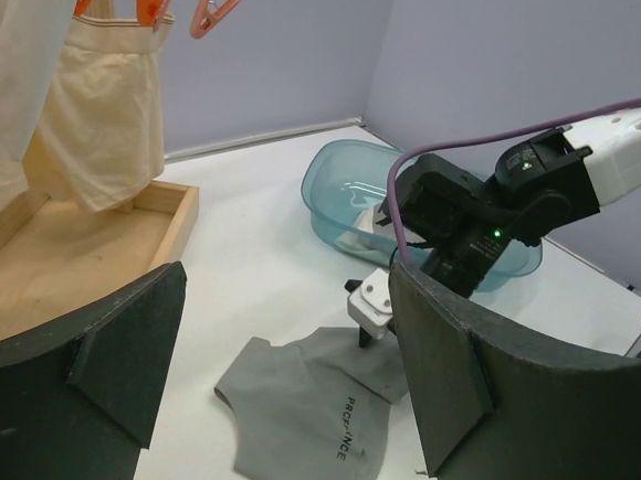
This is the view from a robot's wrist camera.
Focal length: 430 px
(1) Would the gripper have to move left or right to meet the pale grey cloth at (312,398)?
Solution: right
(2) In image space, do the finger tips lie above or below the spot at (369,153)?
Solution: below
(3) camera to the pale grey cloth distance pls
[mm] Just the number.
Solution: 451
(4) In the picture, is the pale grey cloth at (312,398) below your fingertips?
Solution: yes
